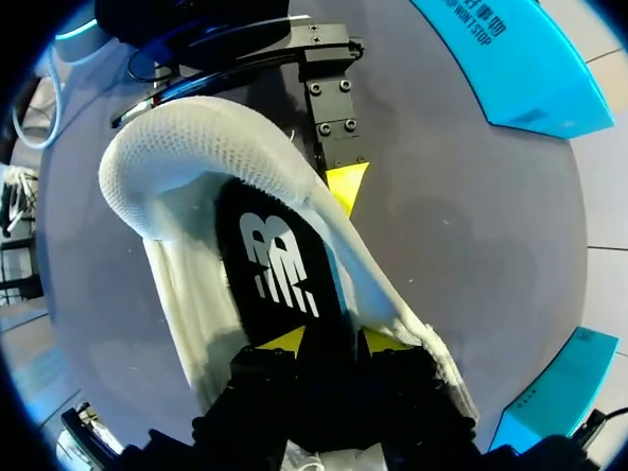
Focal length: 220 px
Question: Which is the more distant of the insole at (274, 266) and the spot at pixel (390, 296)?
1) the spot at pixel (390, 296)
2) the insole at (274, 266)
Answer: 2

Question: Work out how far the spot at pixel (389, 194) is from the camera's viewpoint.
1) 10.7 cm
2) 22.4 cm
3) 32.5 cm
4) 15.5 cm
Answer: 4

Question: Can you tell me which is farther away, the spot at pixel (349, 166) or the spot at pixel (154, 319)?
1) the spot at pixel (154, 319)
2) the spot at pixel (349, 166)
Answer: 1

Question: Distance of the spot at pixel (262, 246) from the lens?
1) 6.6 cm
2) 11.2 cm
3) 18.9 cm
Answer: 2

Question: Work out how far the spot at pixel (368, 264) is from the camera's viewpoint.
1) 2.0 cm
2) 4.0 cm
3) 8.0 cm
Answer: 3

Question: Compute the depth of the spot at pixel (277, 117) in camera coordinates.
1) 15.1 cm
2) 58.4 cm
3) 114.9 cm
4) 29.6 cm
Answer: 1

Question: How far is the spot at pixel (368, 264) from the insole at (274, 266)?
1) 5.1 cm
2) 8.1 cm
Answer: 1

